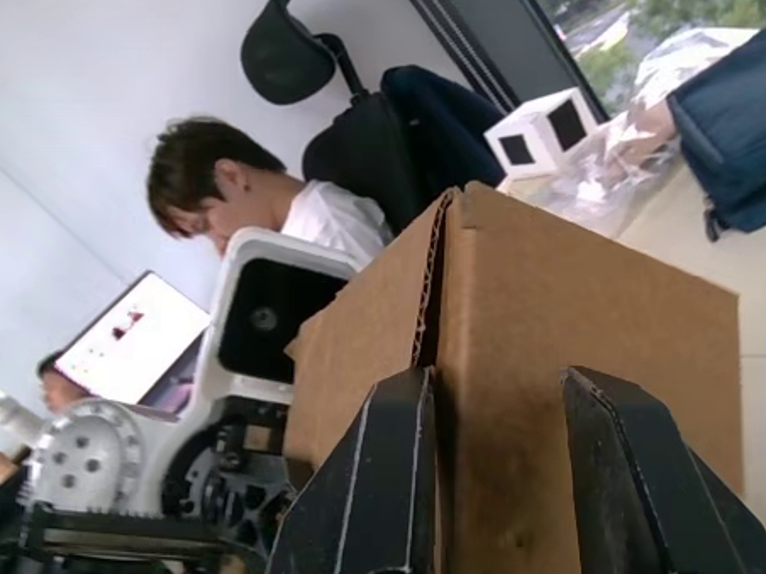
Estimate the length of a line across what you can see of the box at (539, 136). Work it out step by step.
Real span ~ 12.0 cm
Edge pixels: (501, 161), (587, 107)
Span in pixels = sqrt((587 - 501)**2 + (161 - 107)**2) = 102 px
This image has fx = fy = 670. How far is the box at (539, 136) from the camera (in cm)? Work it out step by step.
Depth = focal length * real span / span in pixels = 670 * 12.0 / 102 = 78.8 cm
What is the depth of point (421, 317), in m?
0.106
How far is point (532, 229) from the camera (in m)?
0.113
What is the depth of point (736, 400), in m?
0.140
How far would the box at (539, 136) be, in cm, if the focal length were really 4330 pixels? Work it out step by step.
Depth = focal length * real span / span in pixels = 4330 * 12.0 / 102 = 509.4 cm
